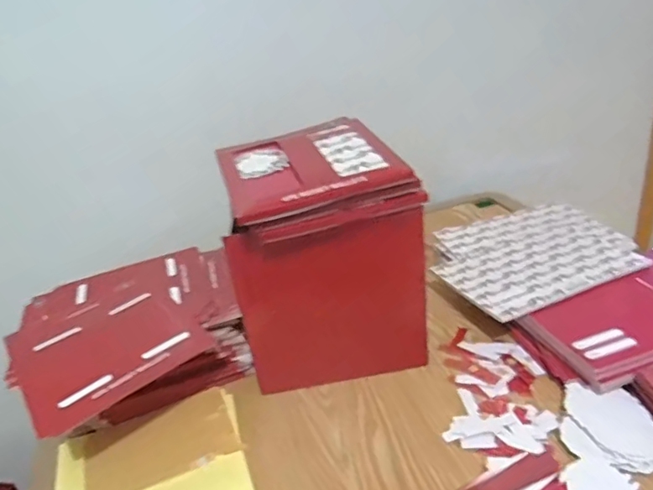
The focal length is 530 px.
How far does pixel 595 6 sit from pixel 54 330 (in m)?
1.27

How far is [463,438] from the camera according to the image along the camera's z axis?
572 millimetres

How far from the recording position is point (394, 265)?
0.63 meters

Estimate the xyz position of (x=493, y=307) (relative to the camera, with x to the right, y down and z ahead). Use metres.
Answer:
(0.213, 0.080, 0.670)

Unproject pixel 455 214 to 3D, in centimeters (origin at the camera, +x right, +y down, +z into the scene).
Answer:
(25.4, -6.0, 103.6)

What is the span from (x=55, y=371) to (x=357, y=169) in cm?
40.4

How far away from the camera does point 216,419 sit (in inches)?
25.19

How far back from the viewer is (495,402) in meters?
0.60

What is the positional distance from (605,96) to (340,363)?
103.6cm

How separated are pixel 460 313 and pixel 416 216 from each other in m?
0.24

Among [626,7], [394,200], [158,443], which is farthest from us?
[626,7]

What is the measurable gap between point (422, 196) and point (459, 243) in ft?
1.01

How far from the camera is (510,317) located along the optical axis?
2.136 ft

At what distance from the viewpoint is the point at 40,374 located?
583mm

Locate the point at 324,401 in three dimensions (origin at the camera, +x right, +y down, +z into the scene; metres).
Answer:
(-0.003, 0.194, 0.650)

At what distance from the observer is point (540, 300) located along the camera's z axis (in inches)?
26.52

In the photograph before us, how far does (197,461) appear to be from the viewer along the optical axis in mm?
588

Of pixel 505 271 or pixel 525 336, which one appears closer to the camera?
pixel 525 336

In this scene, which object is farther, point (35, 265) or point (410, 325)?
point (35, 265)

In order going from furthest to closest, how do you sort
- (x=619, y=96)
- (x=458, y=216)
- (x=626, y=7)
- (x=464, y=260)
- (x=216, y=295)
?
1. (x=619, y=96)
2. (x=626, y=7)
3. (x=458, y=216)
4. (x=464, y=260)
5. (x=216, y=295)

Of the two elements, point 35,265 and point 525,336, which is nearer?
point 525,336

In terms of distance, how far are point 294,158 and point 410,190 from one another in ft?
0.45

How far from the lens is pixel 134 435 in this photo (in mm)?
635
